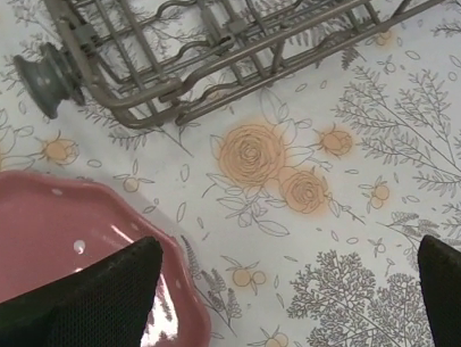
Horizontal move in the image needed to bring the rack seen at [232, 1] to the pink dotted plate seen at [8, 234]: left.
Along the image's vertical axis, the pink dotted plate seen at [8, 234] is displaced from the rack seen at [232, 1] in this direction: down.
